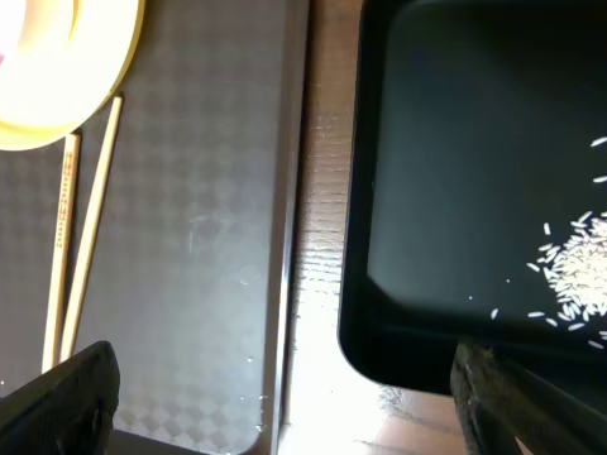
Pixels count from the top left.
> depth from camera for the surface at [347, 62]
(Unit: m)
It's roughly 0.203 meters from the lens.
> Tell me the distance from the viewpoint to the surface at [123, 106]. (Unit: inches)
Roughly 9.1 inches.
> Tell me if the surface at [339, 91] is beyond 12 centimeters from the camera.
yes
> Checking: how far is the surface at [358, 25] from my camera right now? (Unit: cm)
The depth is 19.7 centimeters.
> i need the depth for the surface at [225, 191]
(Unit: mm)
That's 231 millimeters.
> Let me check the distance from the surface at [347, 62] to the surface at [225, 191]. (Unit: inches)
3.7 inches
